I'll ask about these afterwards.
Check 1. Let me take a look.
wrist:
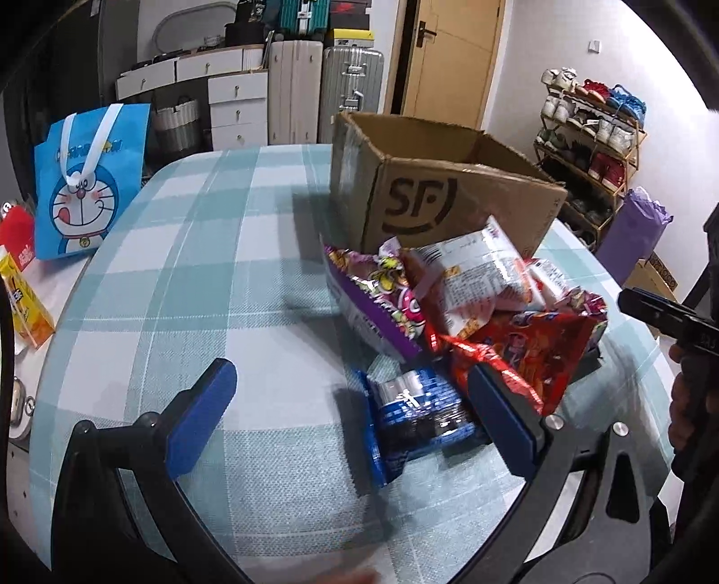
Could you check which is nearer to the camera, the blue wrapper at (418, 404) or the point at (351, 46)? the blue wrapper at (418, 404)
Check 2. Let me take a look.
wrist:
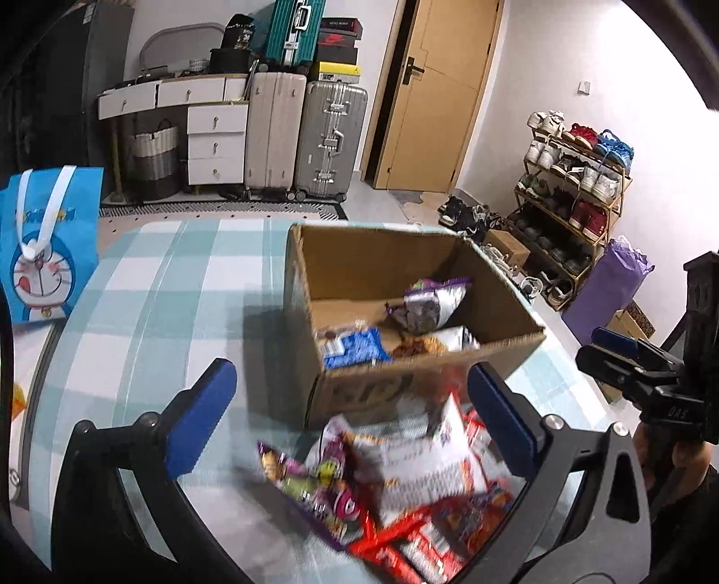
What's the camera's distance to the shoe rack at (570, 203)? 1.47 meters
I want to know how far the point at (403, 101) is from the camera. 2.20 meters
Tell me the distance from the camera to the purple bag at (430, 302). 0.33 meters
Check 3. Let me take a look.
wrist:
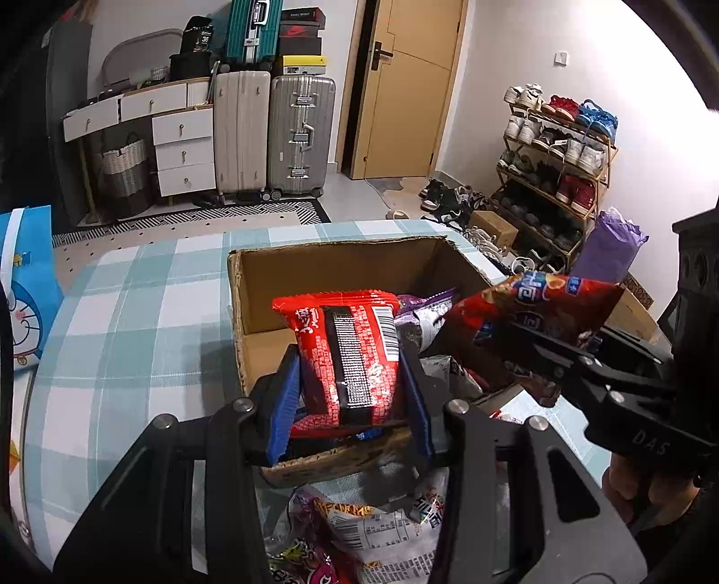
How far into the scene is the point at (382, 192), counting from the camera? 2.50 meters
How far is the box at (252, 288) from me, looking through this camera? 0.27 meters
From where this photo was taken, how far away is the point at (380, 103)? 2.24 meters
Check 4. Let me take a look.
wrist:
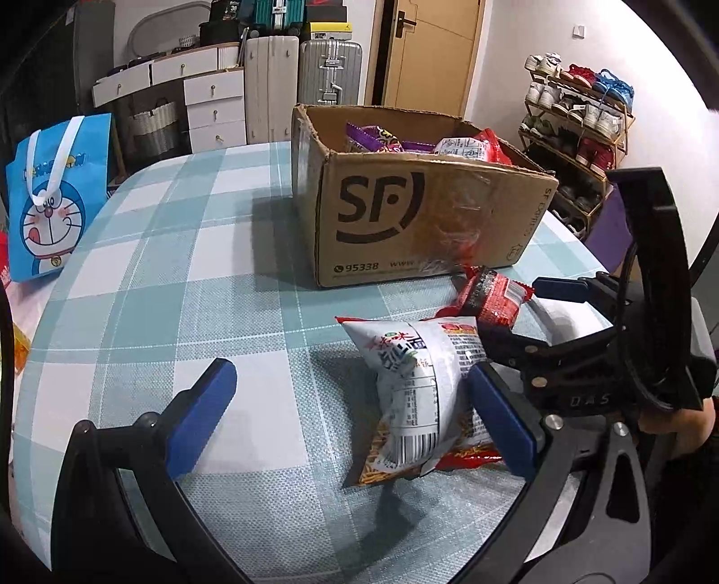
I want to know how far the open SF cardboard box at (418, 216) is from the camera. 0.21 meters
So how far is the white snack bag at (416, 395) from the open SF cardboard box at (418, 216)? 0.14 meters
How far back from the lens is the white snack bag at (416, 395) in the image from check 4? 0.12 meters
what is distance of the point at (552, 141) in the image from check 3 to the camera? 1.33 meters
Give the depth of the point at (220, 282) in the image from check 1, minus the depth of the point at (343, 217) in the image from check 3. -1.72 meters
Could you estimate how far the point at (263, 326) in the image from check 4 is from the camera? 0.21 meters
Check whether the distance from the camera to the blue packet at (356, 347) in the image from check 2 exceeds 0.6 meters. no
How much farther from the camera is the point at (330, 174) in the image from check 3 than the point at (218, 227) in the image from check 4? 2.37 meters
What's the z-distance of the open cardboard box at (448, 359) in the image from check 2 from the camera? 0.20 meters
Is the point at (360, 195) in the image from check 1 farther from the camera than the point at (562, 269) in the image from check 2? no
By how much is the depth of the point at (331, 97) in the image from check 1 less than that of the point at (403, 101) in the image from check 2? 0.46 meters
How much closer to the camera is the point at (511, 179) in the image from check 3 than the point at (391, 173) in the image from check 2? 0.68 meters
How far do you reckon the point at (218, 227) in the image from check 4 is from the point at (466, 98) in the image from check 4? 3.36 meters
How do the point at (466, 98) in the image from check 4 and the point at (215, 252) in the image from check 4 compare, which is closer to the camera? the point at (215, 252) in the image from check 4
